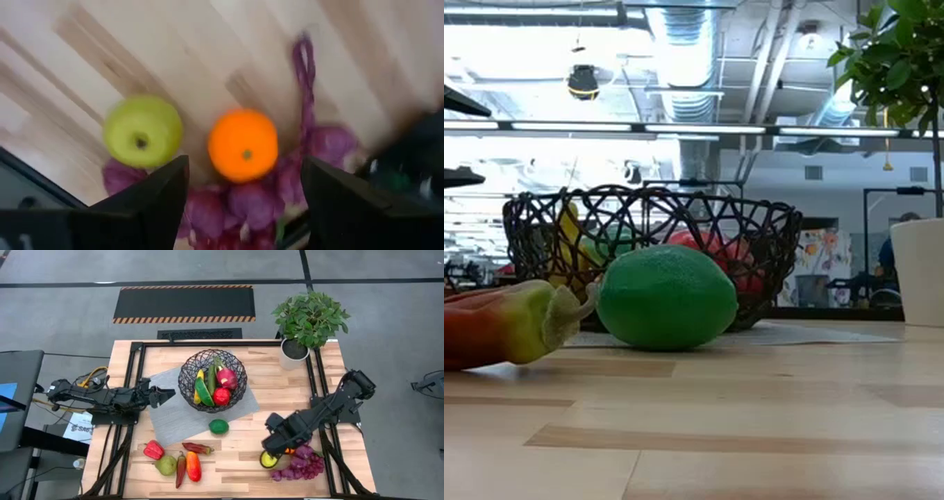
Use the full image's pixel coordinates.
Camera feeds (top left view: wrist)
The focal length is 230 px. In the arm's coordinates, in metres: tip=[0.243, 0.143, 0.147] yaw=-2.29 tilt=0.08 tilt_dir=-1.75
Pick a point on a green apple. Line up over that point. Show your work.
Green apple: at (142, 130)
Where the gripper would land: (222, 100)
Gap right in the image ≈ -0.072 m
Gap up in the image ≈ -0.012 m
Image right, in the arm's axes = (cos(yaw), sin(yaw)) = (cos(-2.29), sin(-2.29)) = (-0.659, -0.752)
Image up, in the arm's axes = (-sin(yaw), cos(yaw)) = (0.752, -0.659)
Move = gap right × image right + gap up × image up = -0.072 × (-0.659, -0.752) + (-0.012) × (0.752, -0.659) = (0.038, 0.062) m
New position = tip + move = (0.243, 0.143) + (0.038, 0.062) = (0.281, 0.205) m
Length of the move = √(0.038² + 0.062²) = 0.073 m
Already lined up (within 0.02 m)? 0.073 ≥ 0.02, so no
